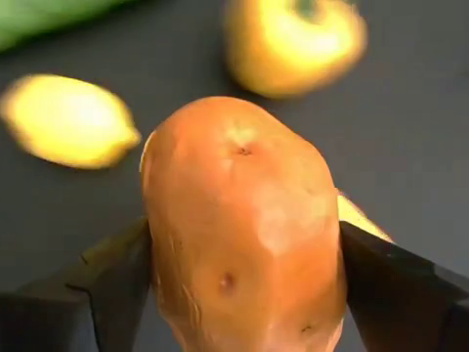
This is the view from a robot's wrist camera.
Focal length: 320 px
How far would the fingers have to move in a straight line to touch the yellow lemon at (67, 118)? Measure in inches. 5.2 inches
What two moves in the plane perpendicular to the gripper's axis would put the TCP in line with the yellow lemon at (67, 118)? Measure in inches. left by 3.9 inches; up by 0.9 inches
